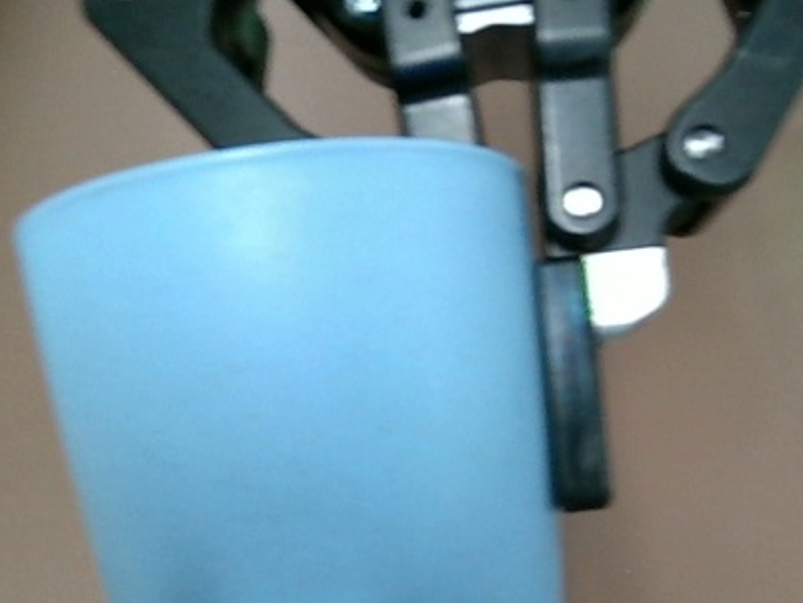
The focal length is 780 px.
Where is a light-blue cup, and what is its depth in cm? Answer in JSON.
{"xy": [285, 329], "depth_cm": 8.4}
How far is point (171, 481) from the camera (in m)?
0.088
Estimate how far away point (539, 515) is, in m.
0.109
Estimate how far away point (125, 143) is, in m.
0.618
